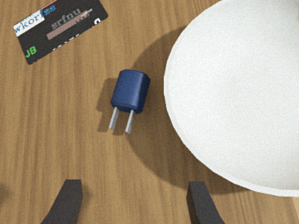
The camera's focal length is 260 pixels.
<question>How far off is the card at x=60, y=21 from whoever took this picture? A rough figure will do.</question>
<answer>0.24 m</answer>
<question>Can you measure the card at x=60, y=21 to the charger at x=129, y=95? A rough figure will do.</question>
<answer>0.12 m</answer>
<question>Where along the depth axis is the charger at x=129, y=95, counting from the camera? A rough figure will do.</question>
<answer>0.18 m</answer>
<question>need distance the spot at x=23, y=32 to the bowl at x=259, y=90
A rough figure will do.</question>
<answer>0.22 m</answer>
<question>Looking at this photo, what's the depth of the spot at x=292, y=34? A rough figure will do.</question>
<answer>0.17 m</answer>
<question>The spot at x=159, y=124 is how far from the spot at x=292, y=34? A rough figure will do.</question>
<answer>0.11 m</answer>
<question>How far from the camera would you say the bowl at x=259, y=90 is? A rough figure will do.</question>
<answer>0.18 m</answer>
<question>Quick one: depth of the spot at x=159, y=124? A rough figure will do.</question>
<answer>0.19 m</answer>
